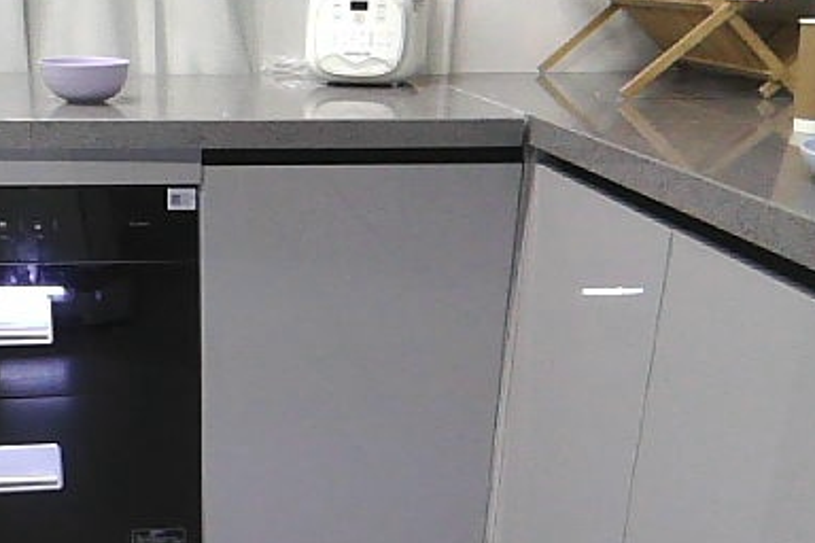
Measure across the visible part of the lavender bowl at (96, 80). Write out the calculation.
True size ≈ 11.8 cm
Edge pixels: (43, 80), (126, 80)
Apparent size = 126 - 43 = 83 px
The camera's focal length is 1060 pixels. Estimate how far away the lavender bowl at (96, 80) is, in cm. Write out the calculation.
Distance = focal length × true size / apparent size = 1060 × 11.8 / 83 = 150.7 cm
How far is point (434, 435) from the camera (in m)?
1.66
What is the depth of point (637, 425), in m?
1.18
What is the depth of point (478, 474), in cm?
169.3
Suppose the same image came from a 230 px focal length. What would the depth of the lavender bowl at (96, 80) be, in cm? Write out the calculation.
Distance = focal length × true size / apparent size = 230 × 11.8 / 83 = 32.7 cm
